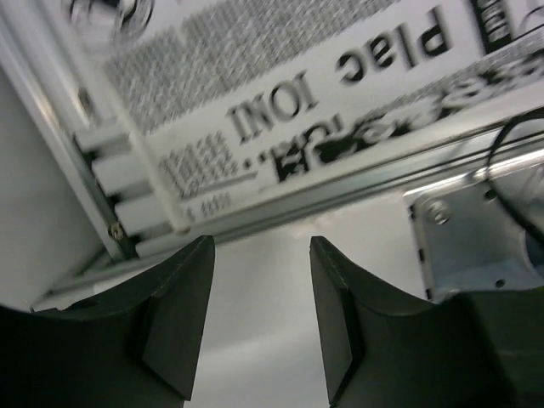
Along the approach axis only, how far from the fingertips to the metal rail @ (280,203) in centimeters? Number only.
4.0
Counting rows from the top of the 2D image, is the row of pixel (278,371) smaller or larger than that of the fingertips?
Larger.
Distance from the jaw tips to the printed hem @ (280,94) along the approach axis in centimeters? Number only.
7.1
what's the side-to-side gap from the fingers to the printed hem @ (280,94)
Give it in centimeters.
right: 0.9
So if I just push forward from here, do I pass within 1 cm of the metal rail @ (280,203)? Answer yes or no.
No.
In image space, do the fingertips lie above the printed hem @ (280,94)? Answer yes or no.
No.
